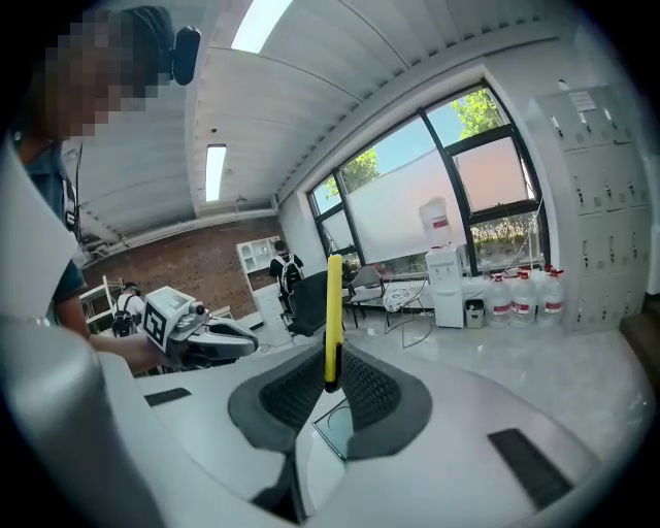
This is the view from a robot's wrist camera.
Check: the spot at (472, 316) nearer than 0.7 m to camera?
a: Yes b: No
b: No
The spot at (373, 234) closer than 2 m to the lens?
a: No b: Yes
a: No
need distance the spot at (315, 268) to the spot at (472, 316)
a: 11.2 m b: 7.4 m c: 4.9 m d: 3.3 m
d: 3.3 m
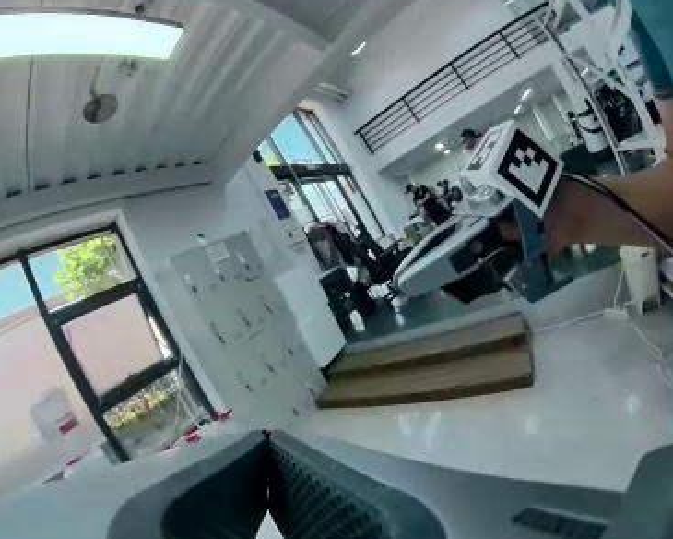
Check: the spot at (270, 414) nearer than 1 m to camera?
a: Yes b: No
b: No
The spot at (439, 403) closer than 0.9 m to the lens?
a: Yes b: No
b: No
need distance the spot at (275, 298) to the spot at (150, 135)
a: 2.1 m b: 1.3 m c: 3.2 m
a: 2.1 m
